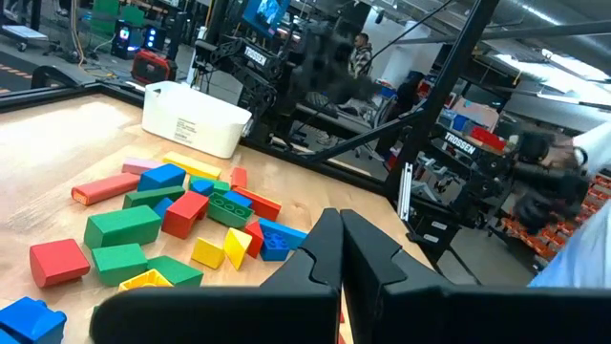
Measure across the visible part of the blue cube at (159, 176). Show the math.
Real size ≈ 6.1 cm
Endpoints: (141, 179), (185, 172)
Apparent size = √((185 − 141)² + (179 − 172)²) = 45 px
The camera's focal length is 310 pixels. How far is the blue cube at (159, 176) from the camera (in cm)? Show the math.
Depth = focal length × real size ÷ apparent size = 310 × 6.1 ÷ 45 = 42.0 cm
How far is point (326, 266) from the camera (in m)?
0.067
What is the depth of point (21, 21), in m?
3.237
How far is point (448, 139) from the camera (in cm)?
102.9
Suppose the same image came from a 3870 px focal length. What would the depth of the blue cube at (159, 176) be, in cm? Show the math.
Depth = focal length × real size ÷ apparent size = 3870 × 6.1 ÷ 45 = 524.6 cm
